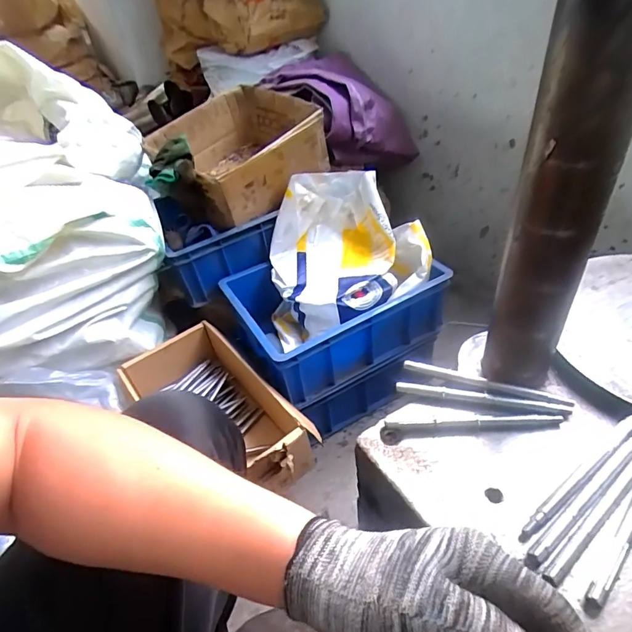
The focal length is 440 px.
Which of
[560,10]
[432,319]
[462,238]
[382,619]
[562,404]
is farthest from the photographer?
[462,238]

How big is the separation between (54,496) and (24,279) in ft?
1.92

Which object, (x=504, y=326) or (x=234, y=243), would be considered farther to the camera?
(x=234, y=243)

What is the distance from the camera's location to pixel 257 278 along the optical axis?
0.94 m

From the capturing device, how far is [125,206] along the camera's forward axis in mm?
790

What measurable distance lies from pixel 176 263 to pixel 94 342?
0.696 feet

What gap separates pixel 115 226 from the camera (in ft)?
2.55

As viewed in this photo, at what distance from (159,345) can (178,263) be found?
0.549ft

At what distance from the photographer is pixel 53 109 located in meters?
0.87

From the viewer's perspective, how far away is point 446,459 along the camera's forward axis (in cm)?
40.6

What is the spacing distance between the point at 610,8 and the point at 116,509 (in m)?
0.42

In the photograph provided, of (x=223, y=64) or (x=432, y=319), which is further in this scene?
(x=223, y=64)

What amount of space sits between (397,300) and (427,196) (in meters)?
0.56

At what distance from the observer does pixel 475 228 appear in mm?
1176

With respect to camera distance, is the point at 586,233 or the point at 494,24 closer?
the point at 586,233

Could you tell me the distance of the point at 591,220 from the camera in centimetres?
32.9

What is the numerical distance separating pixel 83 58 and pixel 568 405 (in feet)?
6.36

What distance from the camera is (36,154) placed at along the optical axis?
742 mm

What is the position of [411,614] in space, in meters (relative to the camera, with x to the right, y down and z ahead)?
(0.045, 0.141, 0.209)

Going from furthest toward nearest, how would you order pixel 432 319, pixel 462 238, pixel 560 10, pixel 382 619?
1. pixel 462 238
2. pixel 432 319
3. pixel 560 10
4. pixel 382 619

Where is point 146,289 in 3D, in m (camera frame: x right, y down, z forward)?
(-0.339, -0.053, 0.880)

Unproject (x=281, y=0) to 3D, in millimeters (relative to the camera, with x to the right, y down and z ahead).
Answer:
(-88, -807, 1129)

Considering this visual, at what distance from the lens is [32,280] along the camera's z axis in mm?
759
